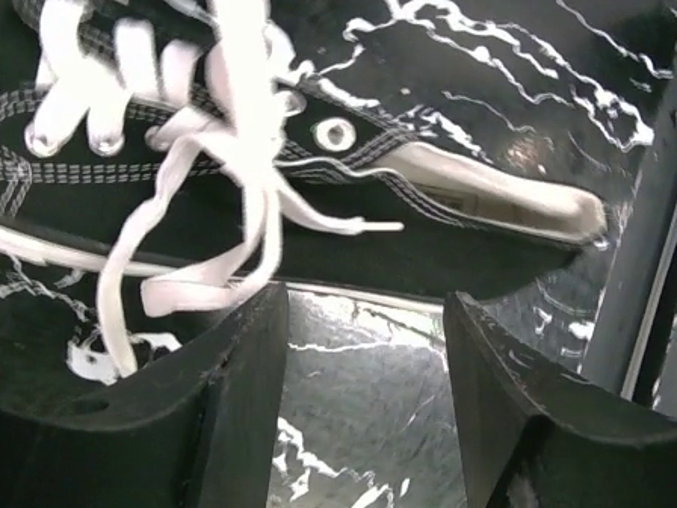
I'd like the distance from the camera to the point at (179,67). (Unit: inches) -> 6.4 in.
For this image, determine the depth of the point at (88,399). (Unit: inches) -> 3.2 in.
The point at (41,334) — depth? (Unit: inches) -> 8.3 in.
